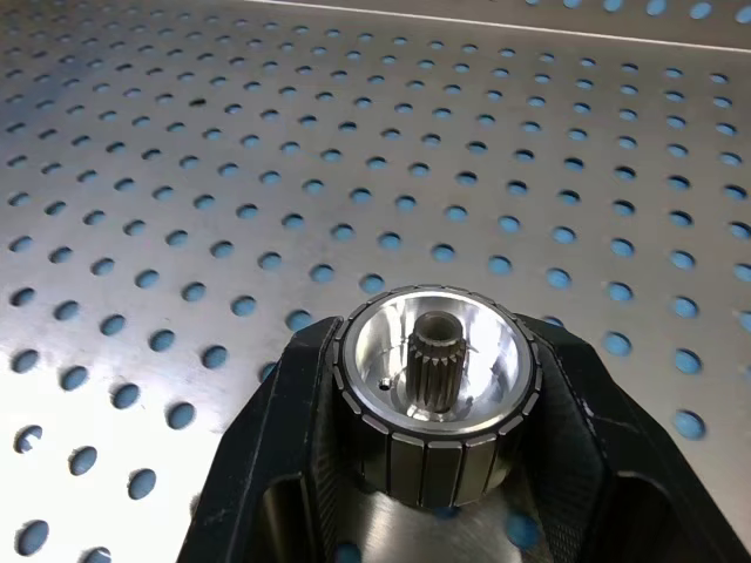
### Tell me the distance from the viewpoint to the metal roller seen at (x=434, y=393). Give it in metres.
0.081 metres

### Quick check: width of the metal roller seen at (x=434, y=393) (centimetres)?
3.2 centimetres

